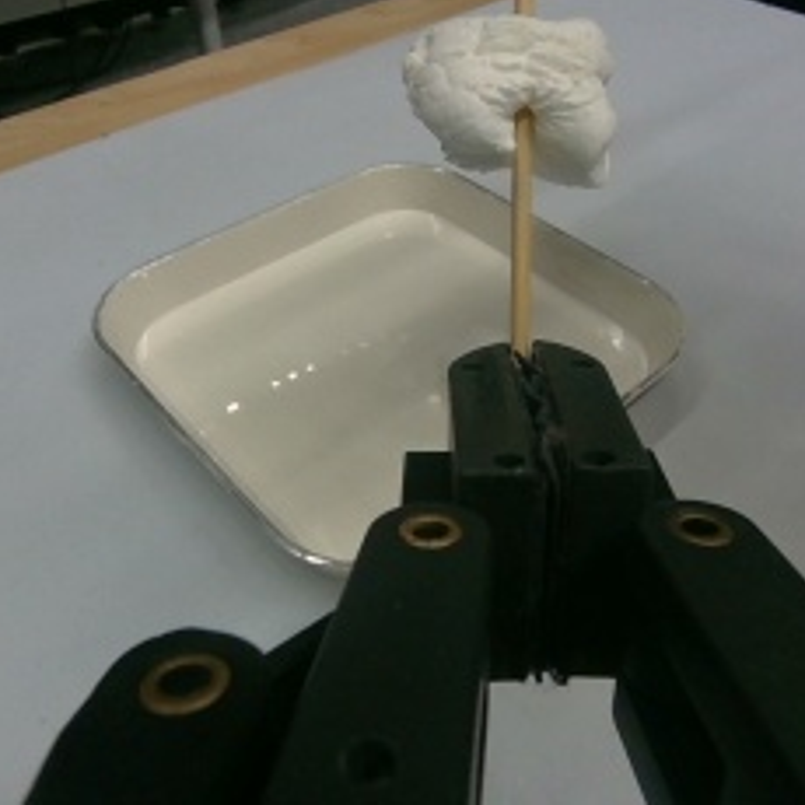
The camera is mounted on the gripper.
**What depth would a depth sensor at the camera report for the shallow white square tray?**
27.2 centimetres

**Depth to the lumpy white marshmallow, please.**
15.7 centimetres

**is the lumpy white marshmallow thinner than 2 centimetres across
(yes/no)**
no

